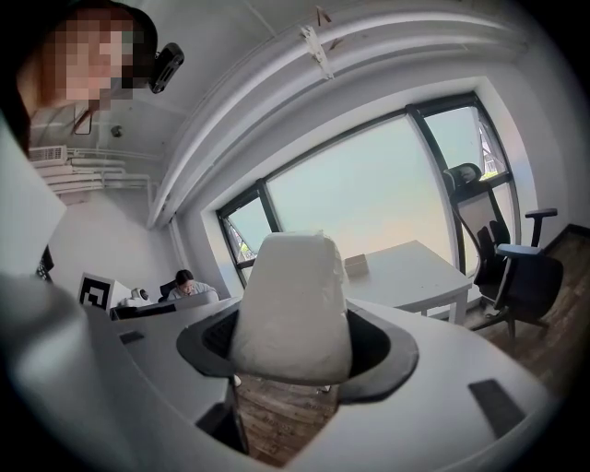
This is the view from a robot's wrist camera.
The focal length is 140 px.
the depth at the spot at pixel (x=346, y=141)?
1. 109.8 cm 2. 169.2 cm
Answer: 1.
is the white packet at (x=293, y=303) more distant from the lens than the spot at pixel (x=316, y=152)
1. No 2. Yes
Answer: 1.
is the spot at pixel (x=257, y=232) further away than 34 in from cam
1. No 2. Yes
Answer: 2.
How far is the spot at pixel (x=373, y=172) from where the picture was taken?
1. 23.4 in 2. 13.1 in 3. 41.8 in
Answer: 3.
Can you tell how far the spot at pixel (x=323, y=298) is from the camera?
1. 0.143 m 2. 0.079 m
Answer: 2.
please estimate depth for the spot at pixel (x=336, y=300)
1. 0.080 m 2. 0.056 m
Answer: 1.
